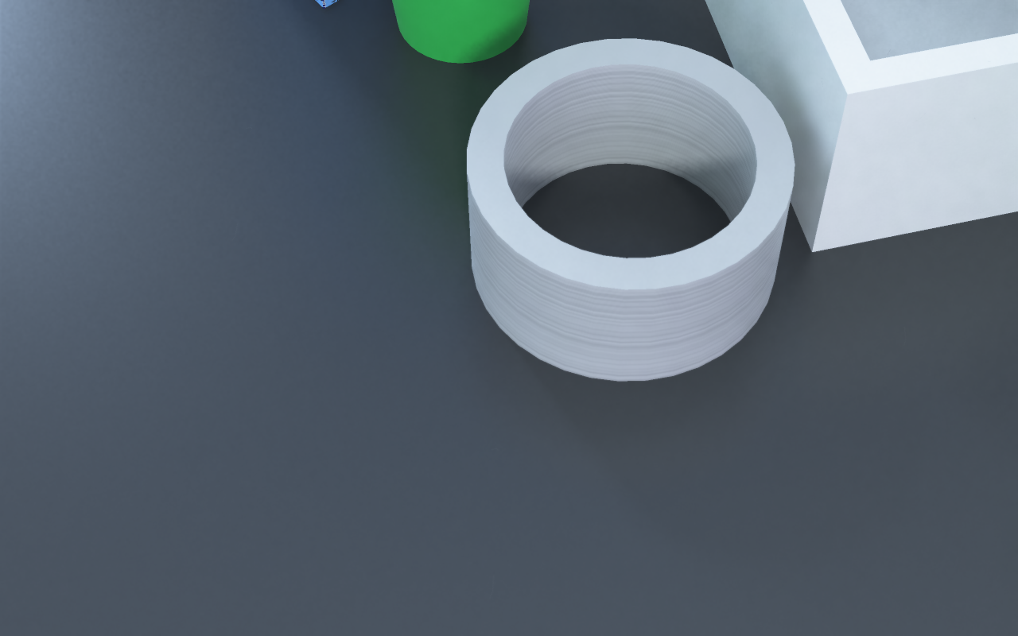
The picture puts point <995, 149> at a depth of 0.519 m.
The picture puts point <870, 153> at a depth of 0.506 m.
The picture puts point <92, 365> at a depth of 0.520 m.
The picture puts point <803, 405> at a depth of 0.508 m.
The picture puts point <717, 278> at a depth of 0.481 m.
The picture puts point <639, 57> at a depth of 0.526 m.
